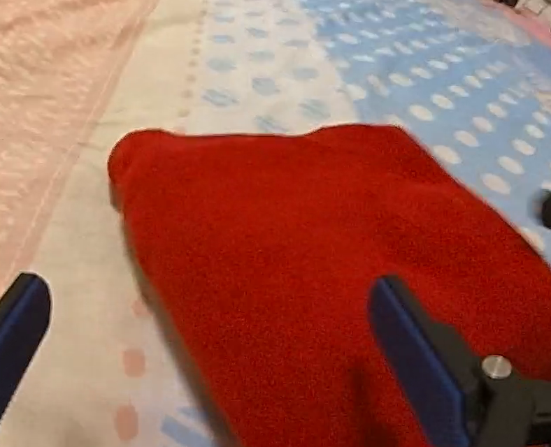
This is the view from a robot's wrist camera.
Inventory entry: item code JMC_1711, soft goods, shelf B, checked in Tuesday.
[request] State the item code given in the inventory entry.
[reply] The item code is JMC_1711.
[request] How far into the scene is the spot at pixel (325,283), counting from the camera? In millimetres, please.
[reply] 175 mm.
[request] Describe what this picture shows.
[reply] A piece of red cloth lies on a patterned sheet in pink, cream, white and blue, with dark gripper fingers at the edges of the view.
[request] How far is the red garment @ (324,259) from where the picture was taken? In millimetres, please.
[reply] 186 mm.
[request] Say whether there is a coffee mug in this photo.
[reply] No, there isn't.
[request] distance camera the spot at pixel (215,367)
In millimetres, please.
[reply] 157 mm.
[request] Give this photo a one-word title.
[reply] Fabric
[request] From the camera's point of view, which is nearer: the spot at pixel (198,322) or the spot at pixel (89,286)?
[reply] The spot at pixel (198,322).
